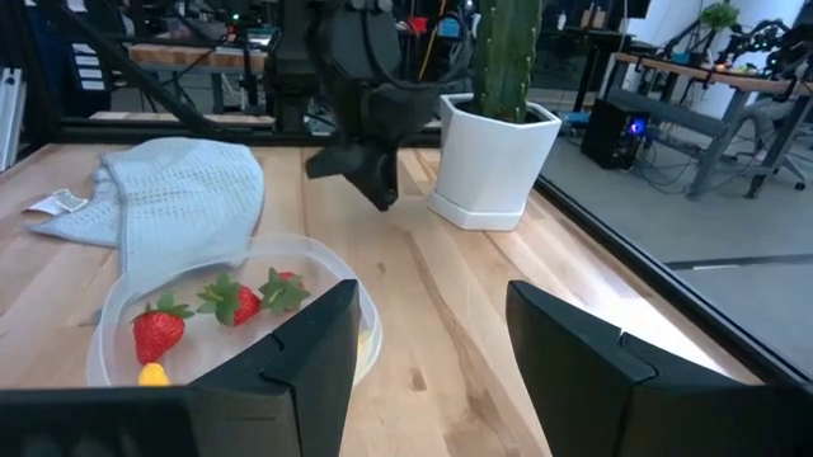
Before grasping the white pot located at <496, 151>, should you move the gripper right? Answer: yes
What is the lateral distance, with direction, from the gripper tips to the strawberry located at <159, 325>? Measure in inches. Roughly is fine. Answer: Looks like 7 inches left.
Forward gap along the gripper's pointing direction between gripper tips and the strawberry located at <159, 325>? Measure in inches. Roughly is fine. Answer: Around 5 inches to go.
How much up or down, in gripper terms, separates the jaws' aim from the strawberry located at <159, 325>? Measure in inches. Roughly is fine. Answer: 4 inches down in the wrist view.
